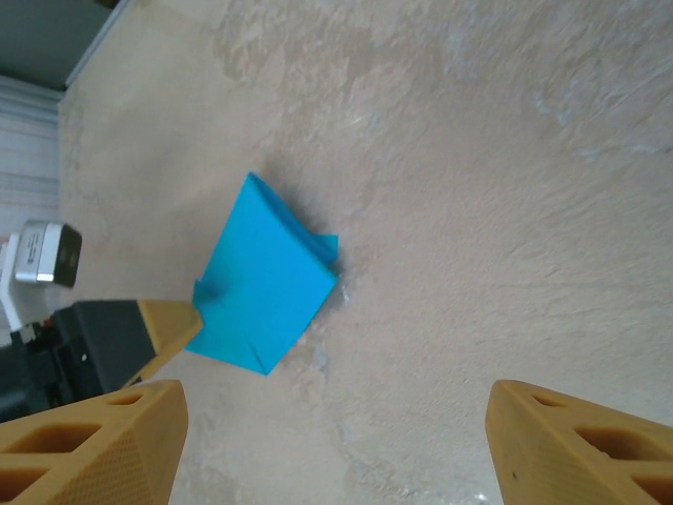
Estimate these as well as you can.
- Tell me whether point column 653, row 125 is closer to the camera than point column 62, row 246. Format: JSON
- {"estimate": true}
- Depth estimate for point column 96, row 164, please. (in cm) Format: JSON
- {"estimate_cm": 53.3}
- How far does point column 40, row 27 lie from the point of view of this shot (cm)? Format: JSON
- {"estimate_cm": 57.9}
